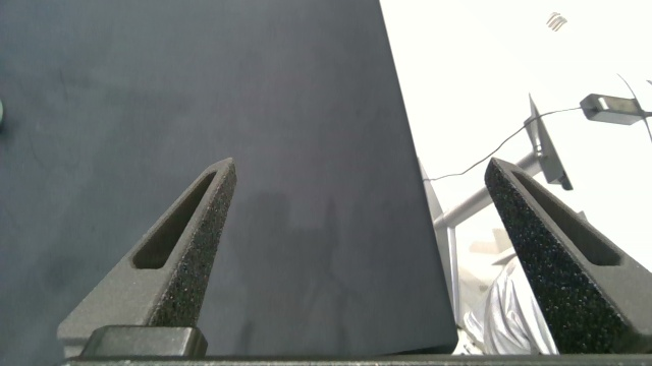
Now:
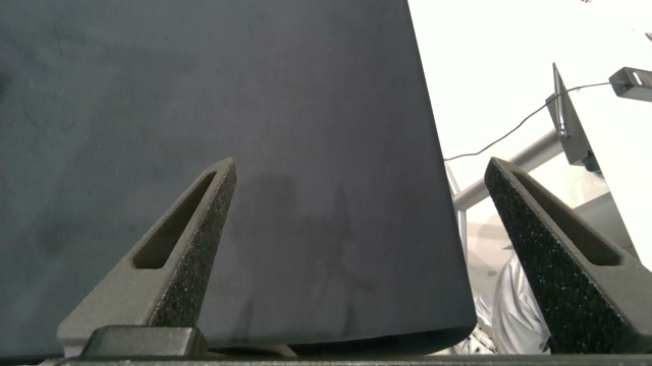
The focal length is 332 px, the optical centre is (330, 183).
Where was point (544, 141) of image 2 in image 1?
[524, 162]
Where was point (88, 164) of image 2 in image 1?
[91, 200]
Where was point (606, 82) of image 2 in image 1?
[576, 107]
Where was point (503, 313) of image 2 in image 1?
[493, 331]
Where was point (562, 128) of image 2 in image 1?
[539, 149]
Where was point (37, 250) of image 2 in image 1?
[43, 285]
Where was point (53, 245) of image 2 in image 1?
[59, 279]
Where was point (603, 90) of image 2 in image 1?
[574, 115]
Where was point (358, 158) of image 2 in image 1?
[344, 187]
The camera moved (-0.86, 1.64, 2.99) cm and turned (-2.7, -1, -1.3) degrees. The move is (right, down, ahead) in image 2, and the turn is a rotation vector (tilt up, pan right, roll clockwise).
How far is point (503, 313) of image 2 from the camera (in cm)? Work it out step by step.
Same point in image 1: (493, 331)
Lens distortion: small
Without the rotation = (493, 331) rotated by (2.7, 1, 1.3) degrees = (494, 317)
Disparity in x = 494 - 503 = -9 px, too small to triangulate
Depth ≈ 81.7 cm
